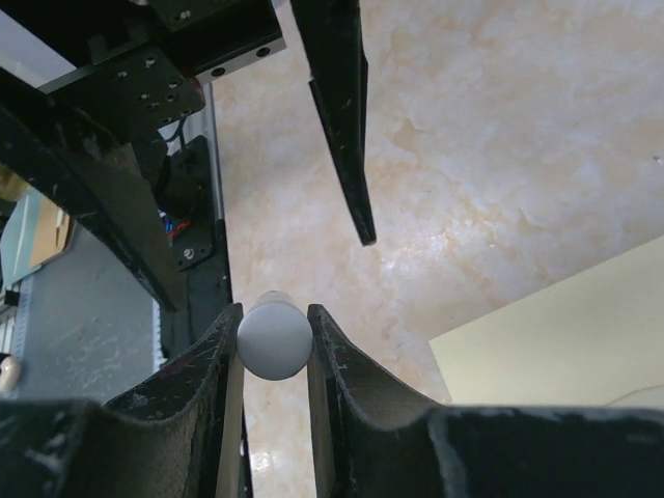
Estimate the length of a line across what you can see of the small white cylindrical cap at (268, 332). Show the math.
Physical size ≈ 1.9 cm
Endpoints: (248, 312), (302, 367)
Apparent size = √((302 − 248)² + (367 − 312)²) = 77 px
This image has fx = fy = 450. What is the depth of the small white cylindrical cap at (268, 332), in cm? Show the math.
Distance from the camera = focal length × physical size ÷ apparent size = 450 × 1.9 ÷ 77 = 11.1 cm
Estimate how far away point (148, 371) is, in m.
0.553
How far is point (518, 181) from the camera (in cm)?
36.4
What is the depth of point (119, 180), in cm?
17.1
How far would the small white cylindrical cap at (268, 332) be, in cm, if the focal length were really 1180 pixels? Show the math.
Distance from the camera = focal length × physical size ÷ apparent size = 1180 × 1.9 ÷ 77 = 29.1 cm
